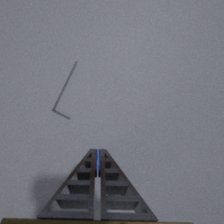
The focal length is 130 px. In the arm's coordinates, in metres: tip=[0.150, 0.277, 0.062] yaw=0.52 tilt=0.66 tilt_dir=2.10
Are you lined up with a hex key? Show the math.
Hex key: at (62, 92)
Spot straight below the gripper: (99, 132)
Gap right in the image: about -0.056 m
Gap up in the image: about 0.061 m
Image right, in the arm's axes = (cos(yaw), sin(yaw)) = (cos(0.52), sin(0.52)) = (0.868, 0.497)
Image up, in the arm's axes = (-sin(yaw), cos(yaw)) = (-0.497, 0.868)
Move = gap right * image right + gap up * image up = -0.056 * (0.868, 0.497) + 0.061 * (-0.497, 0.868) = (-0.079, 0.025) m
Target = tip + move = (0.150, 0.277) + (-0.079, 0.025) = (0.071, 0.302) m
Length of the move = sqrt((-0.079)^2 + 0.025^2) = 0.083 m
Lined up (within 0.02 m)? 0.083 >= 0.02, so no
